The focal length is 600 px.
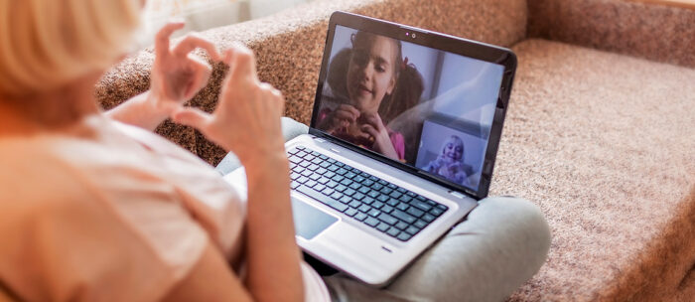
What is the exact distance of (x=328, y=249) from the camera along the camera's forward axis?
31.5 inches

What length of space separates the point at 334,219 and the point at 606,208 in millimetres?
508

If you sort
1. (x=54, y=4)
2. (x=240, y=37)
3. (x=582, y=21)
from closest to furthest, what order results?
(x=54, y=4), (x=240, y=37), (x=582, y=21)

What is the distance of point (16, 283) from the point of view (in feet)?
1.54

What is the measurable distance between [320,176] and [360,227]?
142mm

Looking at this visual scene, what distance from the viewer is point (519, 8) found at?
5.74ft

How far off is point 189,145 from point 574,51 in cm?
113

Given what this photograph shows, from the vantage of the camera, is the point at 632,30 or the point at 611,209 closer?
the point at 611,209

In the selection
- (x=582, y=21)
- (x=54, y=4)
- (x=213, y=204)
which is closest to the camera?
(x=54, y=4)

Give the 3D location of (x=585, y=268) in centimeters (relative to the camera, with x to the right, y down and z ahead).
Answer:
(36, 18, 90)

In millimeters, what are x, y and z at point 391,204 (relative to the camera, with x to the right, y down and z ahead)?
(64, 77, 876)

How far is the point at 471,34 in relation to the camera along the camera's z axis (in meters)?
1.61

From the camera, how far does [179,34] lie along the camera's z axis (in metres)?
1.32

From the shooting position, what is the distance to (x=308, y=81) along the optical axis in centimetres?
127

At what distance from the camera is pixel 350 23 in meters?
0.98

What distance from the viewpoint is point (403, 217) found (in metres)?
0.85

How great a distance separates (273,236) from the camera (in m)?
0.60

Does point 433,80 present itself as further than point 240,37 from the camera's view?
No

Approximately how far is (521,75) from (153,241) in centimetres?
123

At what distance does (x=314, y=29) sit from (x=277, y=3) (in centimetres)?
30

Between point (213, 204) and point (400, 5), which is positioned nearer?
point (213, 204)

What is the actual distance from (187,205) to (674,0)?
1496 millimetres

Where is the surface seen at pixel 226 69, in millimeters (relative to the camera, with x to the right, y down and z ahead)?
(-221, -150, 1106)
